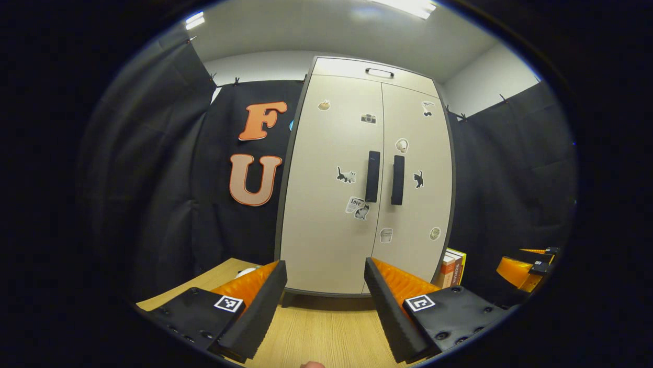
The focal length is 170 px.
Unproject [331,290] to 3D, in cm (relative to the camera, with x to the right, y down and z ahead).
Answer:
(1.8, 38.6, 43.6)

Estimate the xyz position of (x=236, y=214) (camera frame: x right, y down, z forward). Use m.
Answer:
(-0.535, 0.205, 0.877)

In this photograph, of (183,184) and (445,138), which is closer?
(445,138)

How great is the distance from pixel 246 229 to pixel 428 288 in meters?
1.003

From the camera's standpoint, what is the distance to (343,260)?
0.428m

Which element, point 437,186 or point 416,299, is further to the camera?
point 437,186

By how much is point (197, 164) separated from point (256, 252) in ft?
2.286

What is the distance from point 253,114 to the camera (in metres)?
0.918

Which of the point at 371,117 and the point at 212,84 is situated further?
the point at 212,84

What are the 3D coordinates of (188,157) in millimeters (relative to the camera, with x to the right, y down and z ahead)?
(-761, -168, 680)

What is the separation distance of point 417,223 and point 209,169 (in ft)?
3.480

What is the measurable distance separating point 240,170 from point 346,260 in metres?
0.781

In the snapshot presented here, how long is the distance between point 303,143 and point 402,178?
284mm

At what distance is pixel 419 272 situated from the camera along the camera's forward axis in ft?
1.403

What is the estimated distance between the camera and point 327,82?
0.487 meters

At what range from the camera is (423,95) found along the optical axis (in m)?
0.470

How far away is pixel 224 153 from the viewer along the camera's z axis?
2.855ft

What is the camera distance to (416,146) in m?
0.444

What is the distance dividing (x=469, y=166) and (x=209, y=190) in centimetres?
187.8

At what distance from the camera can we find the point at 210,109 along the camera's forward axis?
2.674ft

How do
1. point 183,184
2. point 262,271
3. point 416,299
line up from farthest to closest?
1. point 183,184
2. point 262,271
3. point 416,299

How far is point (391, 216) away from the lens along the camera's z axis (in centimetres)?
42.9

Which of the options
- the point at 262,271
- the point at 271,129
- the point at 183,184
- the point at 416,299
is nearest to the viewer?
the point at 416,299
